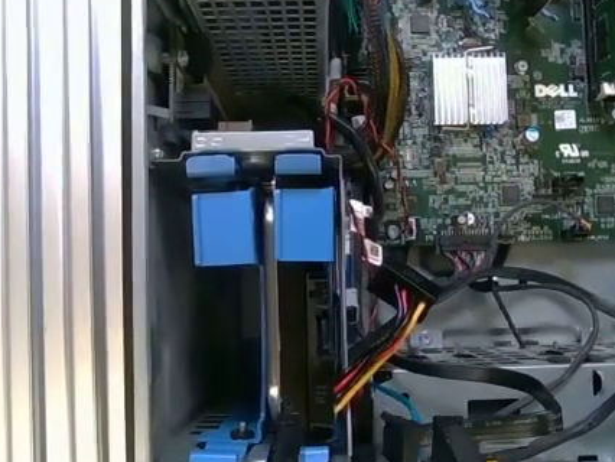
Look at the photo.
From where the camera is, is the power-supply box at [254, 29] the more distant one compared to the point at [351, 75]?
no
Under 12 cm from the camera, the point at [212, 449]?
no
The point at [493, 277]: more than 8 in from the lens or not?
yes
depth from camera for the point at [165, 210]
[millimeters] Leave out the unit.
217
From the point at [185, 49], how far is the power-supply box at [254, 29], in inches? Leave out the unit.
1.2
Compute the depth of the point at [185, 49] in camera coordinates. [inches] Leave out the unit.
9.4
